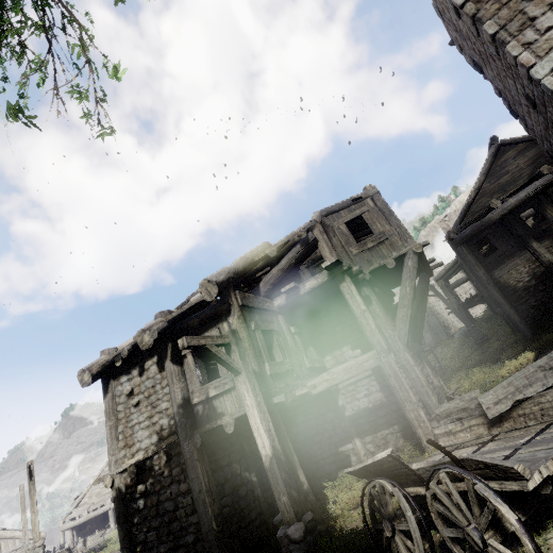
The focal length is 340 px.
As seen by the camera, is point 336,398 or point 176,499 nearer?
point 176,499

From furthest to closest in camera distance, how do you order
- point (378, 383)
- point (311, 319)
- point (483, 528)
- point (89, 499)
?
point (89, 499) → point (311, 319) → point (378, 383) → point (483, 528)

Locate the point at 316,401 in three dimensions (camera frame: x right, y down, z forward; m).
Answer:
(1.38, 4.39, 12.06)

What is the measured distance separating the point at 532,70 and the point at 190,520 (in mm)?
12693

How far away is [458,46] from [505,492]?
13.9 m

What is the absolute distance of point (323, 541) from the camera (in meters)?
5.40

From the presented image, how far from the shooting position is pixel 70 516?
33706 mm

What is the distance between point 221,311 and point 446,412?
544 centimetres

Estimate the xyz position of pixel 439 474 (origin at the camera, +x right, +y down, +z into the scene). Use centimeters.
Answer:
(165, 202, 353)

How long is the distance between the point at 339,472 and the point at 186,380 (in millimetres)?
6173

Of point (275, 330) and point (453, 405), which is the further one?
point (275, 330)

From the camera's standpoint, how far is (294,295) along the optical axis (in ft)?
35.1

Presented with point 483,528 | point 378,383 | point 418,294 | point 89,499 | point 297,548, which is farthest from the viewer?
point 89,499

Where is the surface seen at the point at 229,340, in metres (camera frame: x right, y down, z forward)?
(-0.98, 1.33, 7.03)

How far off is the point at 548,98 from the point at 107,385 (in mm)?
13678

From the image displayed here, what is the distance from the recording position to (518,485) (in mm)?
3121

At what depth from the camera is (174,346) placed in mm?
9364

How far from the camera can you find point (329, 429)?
11.7m

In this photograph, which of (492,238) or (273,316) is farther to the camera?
(492,238)

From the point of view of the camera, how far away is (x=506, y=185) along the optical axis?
17.6 meters

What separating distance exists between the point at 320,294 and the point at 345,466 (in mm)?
5645

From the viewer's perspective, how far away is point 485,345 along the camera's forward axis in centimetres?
2010

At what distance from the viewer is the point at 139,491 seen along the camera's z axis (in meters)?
8.70
